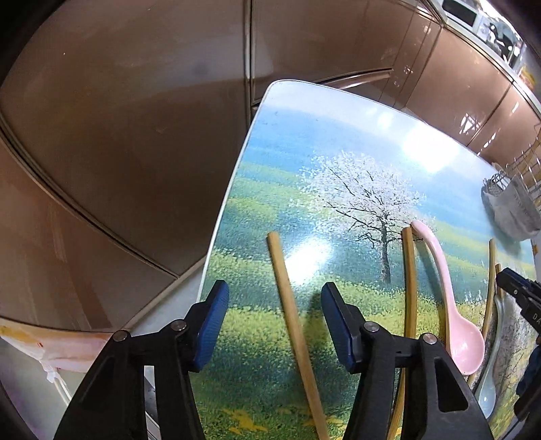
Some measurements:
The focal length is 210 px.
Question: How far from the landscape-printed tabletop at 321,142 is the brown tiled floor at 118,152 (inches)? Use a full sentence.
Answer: A string stretched from the brown tiled floor at 118,152 to the landscape-printed tabletop at 321,142 would measure 8.2 in.

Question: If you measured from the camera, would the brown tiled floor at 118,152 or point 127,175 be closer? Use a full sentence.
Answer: Comparing how far the brown tiled floor at 118,152 and point 127,175 are from the camera, the nearer is the brown tiled floor at 118,152.

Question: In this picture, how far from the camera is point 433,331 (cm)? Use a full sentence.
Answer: The depth of point 433,331 is 11.9 cm.

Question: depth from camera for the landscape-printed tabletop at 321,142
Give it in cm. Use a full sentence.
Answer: The camera sees the landscape-printed tabletop at 321,142 at a depth of 18.4 cm.

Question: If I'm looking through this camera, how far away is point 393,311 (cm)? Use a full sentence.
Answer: From where the picture was taken, point 393,311 is about 12.6 cm away.

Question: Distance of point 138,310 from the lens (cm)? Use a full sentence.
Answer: Point 138,310 has a depth from the camera of 43.1 cm.

